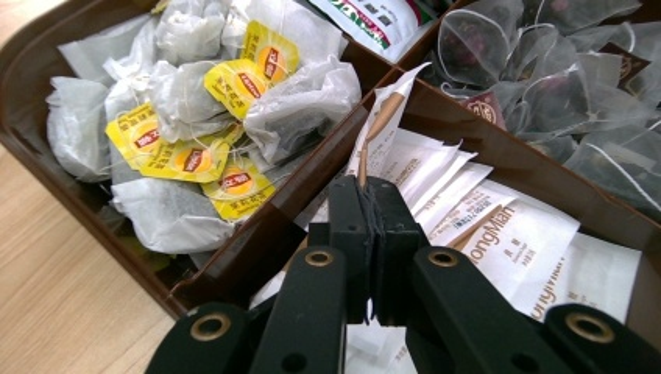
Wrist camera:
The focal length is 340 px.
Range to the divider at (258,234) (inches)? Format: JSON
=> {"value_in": 5.1}
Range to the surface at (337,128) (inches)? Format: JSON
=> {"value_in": 5.4}
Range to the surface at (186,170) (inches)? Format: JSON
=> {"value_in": 5.5}
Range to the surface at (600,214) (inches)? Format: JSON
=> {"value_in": 5.2}
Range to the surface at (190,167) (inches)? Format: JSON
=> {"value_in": 5.6}
